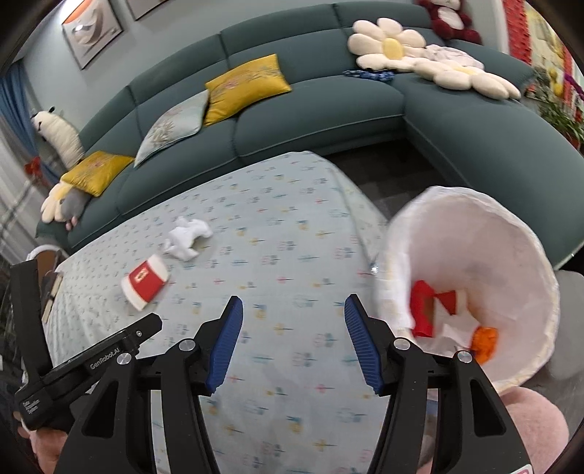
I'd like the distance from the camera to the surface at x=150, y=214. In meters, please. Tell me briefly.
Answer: The estimated depth of the surface at x=150, y=214 from the camera is 0.494 meters.
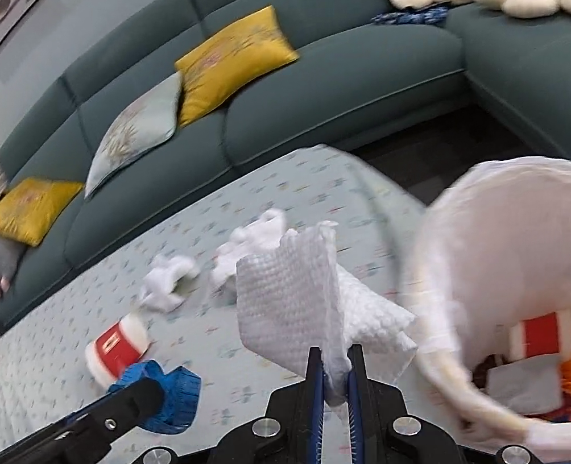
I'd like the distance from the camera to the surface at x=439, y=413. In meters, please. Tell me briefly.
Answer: The estimated depth of the surface at x=439, y=413 from the camera is 0.200 meters.
